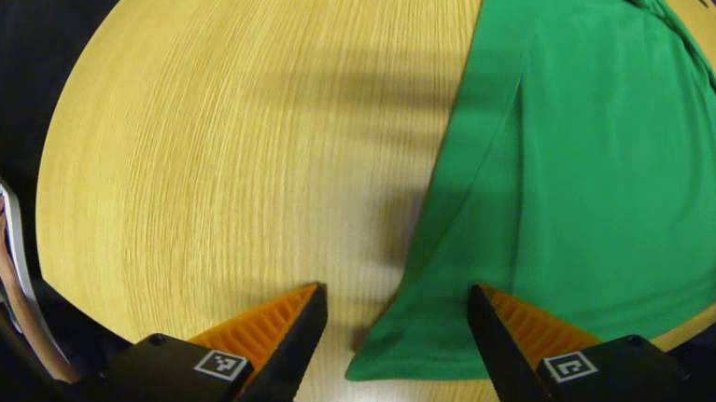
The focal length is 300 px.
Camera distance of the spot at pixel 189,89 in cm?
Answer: Maybe 19.2cm.
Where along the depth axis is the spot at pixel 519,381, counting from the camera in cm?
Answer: Close to 7.4cm.
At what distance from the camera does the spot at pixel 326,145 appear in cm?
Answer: Somewhere near 17.3cm.
